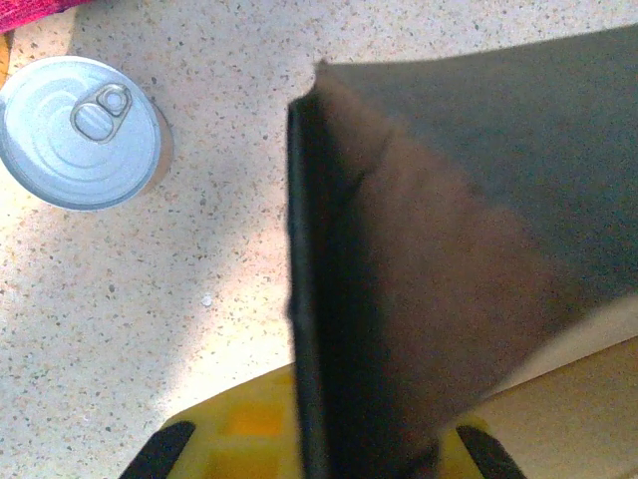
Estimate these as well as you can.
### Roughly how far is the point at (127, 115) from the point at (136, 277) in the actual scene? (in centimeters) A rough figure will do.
Somewhere around 12 cm.

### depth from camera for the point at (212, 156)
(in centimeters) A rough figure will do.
It's 27 cm away.

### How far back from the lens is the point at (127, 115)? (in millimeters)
It's roughly 196 mm from the lens.

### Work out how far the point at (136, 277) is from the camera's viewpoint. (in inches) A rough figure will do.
Close to 11 in.

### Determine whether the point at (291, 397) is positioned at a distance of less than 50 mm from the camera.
No.

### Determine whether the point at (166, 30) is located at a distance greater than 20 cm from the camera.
Yes.

